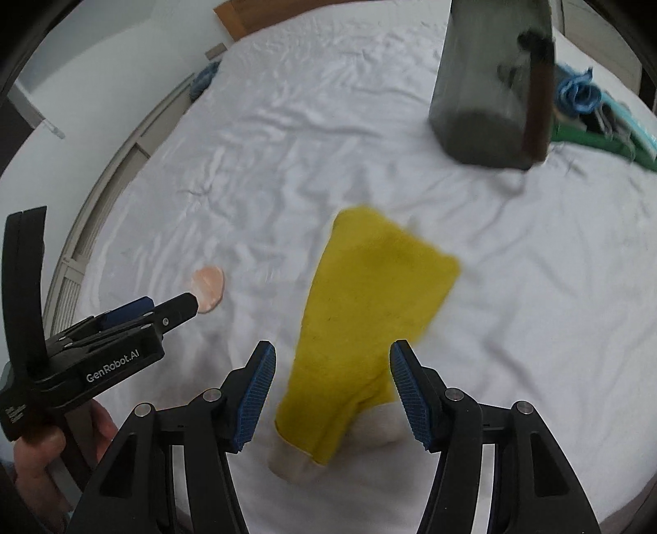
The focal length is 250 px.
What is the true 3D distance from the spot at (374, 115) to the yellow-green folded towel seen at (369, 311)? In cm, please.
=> about 23.2 centimetres
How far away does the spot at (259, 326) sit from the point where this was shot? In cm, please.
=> about 18.6 centimetres
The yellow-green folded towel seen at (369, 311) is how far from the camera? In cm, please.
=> about 15.8 centimetres
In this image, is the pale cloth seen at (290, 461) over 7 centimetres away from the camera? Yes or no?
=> yes
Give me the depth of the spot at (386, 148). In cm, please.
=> about 21.8 centimetres
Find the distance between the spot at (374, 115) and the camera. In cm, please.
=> about 24.9 centimetres
